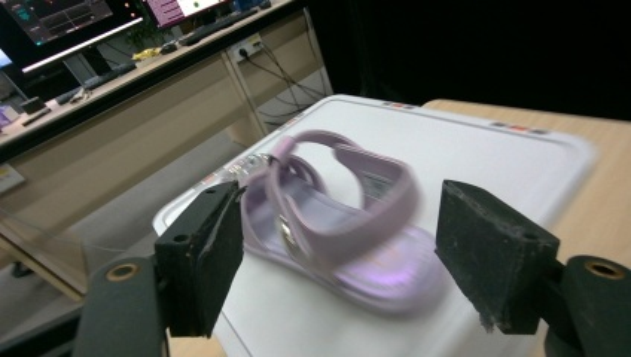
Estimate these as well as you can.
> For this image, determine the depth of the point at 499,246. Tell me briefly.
About 0.07 m.
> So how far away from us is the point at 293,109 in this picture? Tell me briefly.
It's roughly 2.20 m from the lens.
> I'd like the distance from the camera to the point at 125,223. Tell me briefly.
Approximately 1.89 m.
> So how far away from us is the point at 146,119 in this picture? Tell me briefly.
Its depth is about 1.40 m.
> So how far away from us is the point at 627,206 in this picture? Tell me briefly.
I'd estimate 0.34 m.
